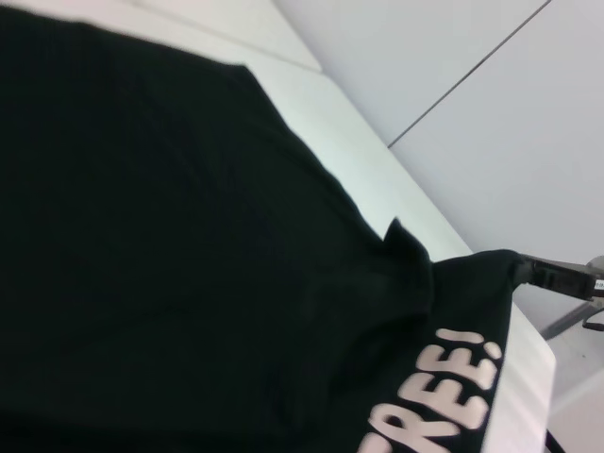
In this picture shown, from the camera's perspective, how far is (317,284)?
441mm

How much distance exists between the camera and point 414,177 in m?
1.001

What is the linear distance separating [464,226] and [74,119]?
742 mm

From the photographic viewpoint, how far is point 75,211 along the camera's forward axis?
0.317 meters

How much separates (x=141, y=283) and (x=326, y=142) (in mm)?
473

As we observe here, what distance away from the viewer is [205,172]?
0.437 m

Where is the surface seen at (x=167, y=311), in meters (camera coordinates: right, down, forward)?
(-0.071, 0.045, 0.318)

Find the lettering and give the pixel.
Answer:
[444, 386]

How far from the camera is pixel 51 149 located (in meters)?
0.337

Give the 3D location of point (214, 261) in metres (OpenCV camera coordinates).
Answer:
(-0.053, 0.021, 0.374)

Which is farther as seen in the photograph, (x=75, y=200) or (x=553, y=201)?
(x=553, y=201)

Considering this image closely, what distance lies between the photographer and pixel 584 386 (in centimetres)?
206.2

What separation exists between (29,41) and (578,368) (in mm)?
2137

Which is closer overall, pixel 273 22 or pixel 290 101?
pixel 290 101

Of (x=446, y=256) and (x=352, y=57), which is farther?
(x=352, y=57)

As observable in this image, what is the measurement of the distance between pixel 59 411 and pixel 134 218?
0.454 ft

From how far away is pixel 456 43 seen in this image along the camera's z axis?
94.4cm

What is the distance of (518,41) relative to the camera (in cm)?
90.6

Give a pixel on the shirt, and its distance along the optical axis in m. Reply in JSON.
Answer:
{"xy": [190, 245], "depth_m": 0.368}
